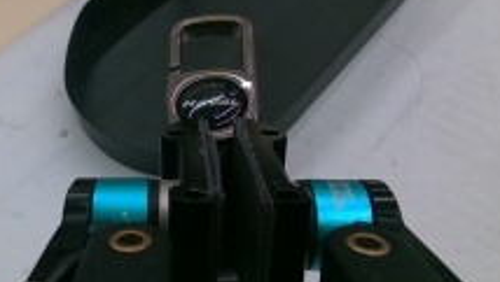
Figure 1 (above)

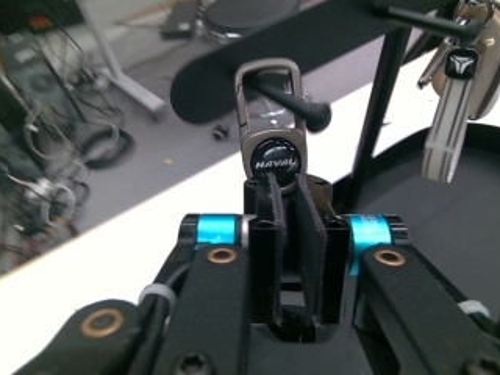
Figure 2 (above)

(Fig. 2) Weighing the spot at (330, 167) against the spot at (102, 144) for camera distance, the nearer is the spot at (330, 167).
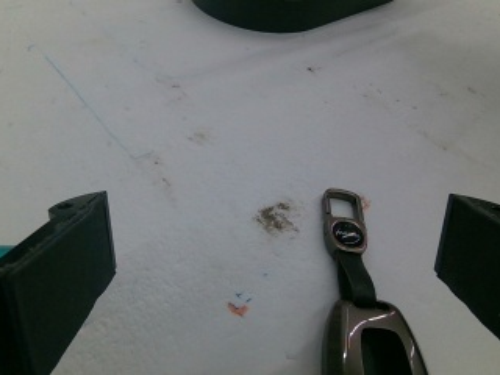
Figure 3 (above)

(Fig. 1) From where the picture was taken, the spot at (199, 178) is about 3.5 in away.
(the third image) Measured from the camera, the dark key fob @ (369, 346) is 5.3 in away.
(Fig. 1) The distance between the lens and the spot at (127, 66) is 13.2 in.
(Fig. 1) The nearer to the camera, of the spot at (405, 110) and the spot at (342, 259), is the spot at (342, 259).
